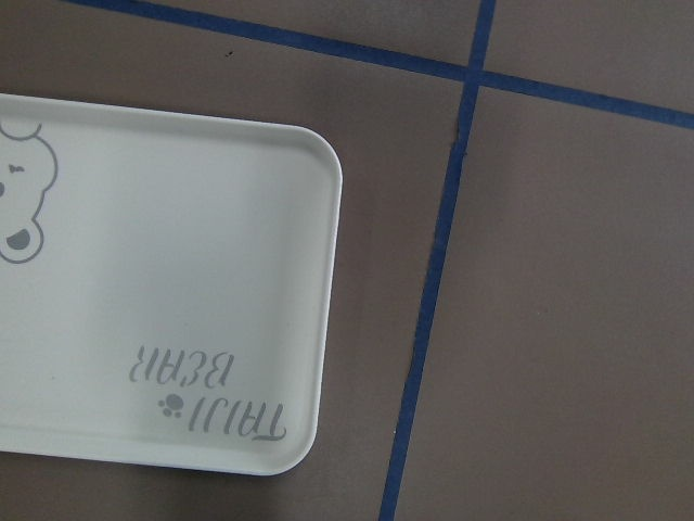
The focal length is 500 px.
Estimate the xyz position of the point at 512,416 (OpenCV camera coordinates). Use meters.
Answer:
(0.110, 0.106, 0.337)

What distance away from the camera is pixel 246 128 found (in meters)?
0.320

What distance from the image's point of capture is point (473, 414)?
33.6cm

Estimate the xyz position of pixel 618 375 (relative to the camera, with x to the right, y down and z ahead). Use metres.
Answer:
(0.183, 0.079, 0.339)

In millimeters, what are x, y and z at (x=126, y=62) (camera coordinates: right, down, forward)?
(-143, -126, 322)

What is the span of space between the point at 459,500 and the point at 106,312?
265mm

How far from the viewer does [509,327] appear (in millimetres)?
335

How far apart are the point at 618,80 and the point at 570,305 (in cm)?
15.3

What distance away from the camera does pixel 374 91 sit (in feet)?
1.075

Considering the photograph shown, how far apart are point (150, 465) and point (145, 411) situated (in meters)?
0.034

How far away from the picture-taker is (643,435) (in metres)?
0.341

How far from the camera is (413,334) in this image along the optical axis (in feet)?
1.091

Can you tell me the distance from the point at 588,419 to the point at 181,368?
27.4 centimetres

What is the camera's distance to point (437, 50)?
32.8cm

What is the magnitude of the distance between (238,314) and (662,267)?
0.936 feet

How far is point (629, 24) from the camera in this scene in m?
0.332

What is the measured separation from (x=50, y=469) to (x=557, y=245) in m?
0.366

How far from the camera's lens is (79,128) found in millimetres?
320
